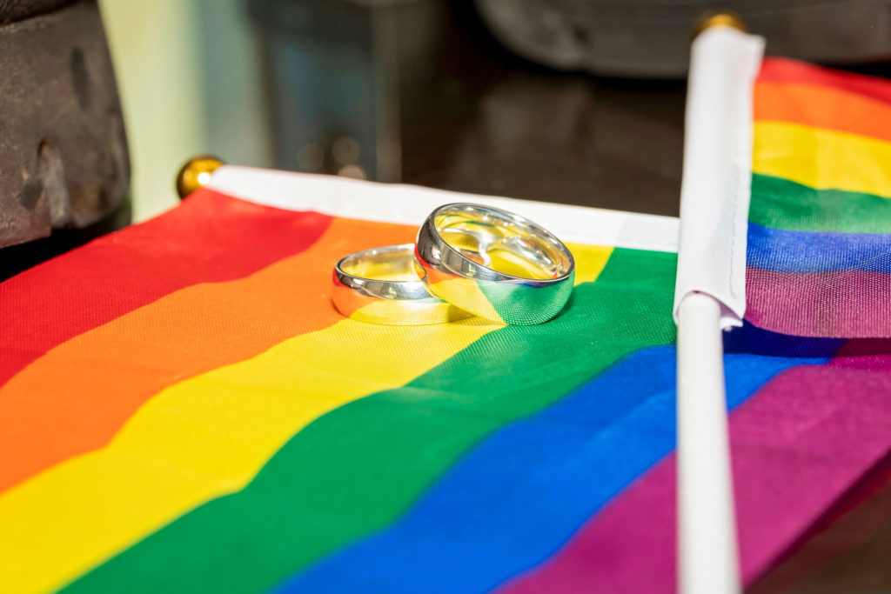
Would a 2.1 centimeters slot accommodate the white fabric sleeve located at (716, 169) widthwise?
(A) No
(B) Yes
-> B
